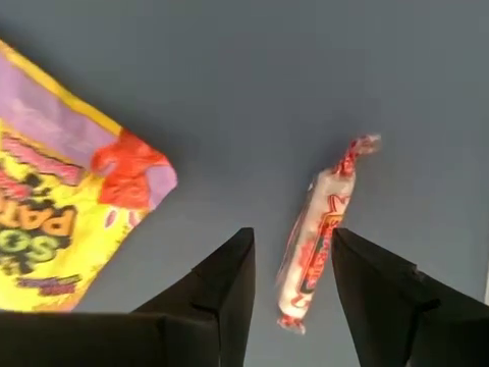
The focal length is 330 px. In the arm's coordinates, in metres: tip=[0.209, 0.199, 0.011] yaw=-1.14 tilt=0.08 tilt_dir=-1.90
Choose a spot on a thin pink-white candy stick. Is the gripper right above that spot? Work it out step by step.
Thin pink-white candy stick: at (313, 245)
Spot straight below the gripper: (296, 228)
Offset right in the picture: about 0.007 m
Offset up in the picture: about -0.006 m
Picture right, in the arm's axes = (cos(yaw), sin(yaw)) = (cos(-1.14), sin(-1.14)) = (0.418, -0.909)
Picture up, in the arm's axes = (-sin(yaw), cos(yaw)) = (0.909, 0.418)
Move = offset right * picture right + offset up * picture up = 0.007 * (0.418, -0.909) + (-0.006) * (0.909, 0.418) = (-0.003, -0.009) m
New position = tip + move = (0.209, 0.199) + (-0.003, -0.009) = (0.206, 0.190) m
Length of the move = sqrt((-0.003)^2 + (-0.009)^2) = 0.009 m
Lined up (within 0.02 m)? 0.009 < 0.02, so yes
